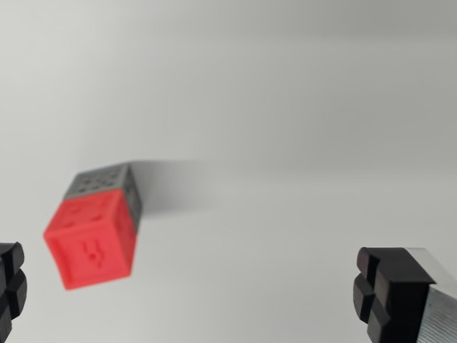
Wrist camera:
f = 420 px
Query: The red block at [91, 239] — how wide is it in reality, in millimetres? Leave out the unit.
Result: 74
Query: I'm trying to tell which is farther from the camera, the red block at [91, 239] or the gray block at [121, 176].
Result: gray block
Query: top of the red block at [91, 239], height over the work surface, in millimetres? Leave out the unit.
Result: 106
